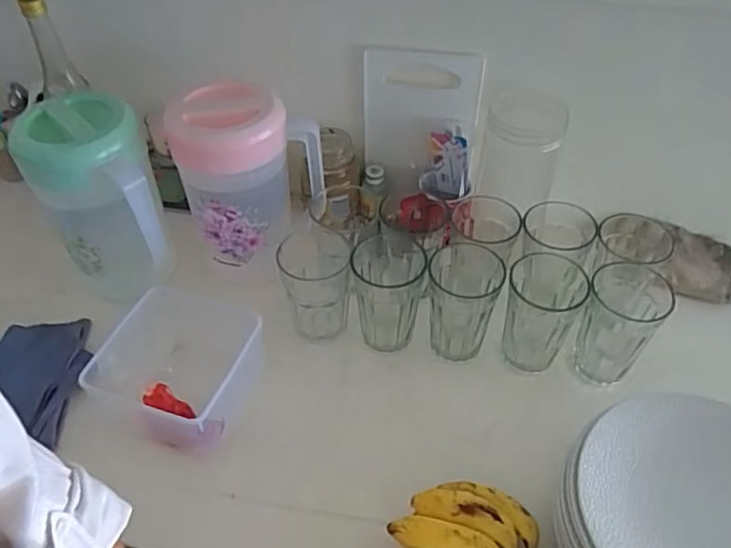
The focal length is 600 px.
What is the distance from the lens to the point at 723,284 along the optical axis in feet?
2.46

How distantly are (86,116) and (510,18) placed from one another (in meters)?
0.45

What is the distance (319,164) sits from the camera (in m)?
0.69

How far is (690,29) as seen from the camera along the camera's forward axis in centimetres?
60.3

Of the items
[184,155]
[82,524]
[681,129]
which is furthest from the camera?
[681,129]

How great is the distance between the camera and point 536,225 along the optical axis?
696mm

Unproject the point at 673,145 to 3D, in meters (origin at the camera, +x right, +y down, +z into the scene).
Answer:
(0.365, -0.153, 0.713)

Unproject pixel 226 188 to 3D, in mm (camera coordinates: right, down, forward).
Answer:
(-148, -90, 641)

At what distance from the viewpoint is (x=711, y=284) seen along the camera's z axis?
0.75m

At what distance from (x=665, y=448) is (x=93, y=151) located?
0.59 meters

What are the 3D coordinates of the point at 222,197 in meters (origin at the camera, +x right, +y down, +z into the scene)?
(-0.152, -0.082, 0.646)

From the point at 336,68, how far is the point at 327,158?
107 mm

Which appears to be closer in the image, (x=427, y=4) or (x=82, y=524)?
(x=82, y=524)

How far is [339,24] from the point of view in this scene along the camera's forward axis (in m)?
0.67

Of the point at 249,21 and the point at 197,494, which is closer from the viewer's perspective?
the point at 197,494

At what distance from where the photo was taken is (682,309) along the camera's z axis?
740mm

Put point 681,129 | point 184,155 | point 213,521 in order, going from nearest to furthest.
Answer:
point 213,521 < point 184,155 < point 681,129

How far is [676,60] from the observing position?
2.073ft

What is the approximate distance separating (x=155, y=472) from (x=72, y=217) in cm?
27.9

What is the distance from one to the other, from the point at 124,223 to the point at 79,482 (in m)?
0.32

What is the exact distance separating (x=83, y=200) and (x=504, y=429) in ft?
1.63

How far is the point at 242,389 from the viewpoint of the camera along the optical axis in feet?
2.01

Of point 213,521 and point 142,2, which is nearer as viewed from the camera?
point 213,521
